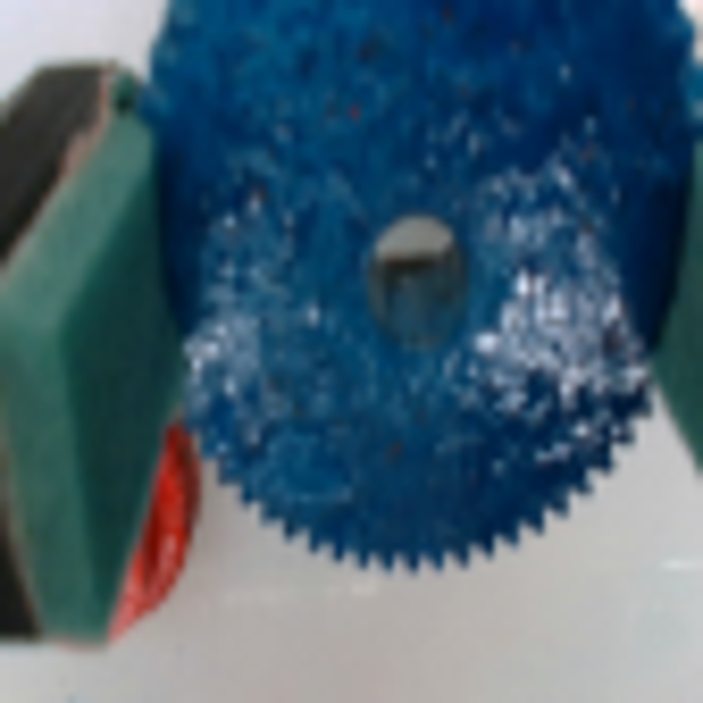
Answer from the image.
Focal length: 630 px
Is the camera more than 61 cm away from the point at column 364, row 631? Answer in JSON.
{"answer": false}
Range to the point at column 347, row 615 in centimetres? Answer in JSON.
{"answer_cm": 34.6}
what's the real distance the point at column 347, row 615 to the point at column 364, row 631
In centimetres, please. Answer in JSON.
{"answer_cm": 1.4}
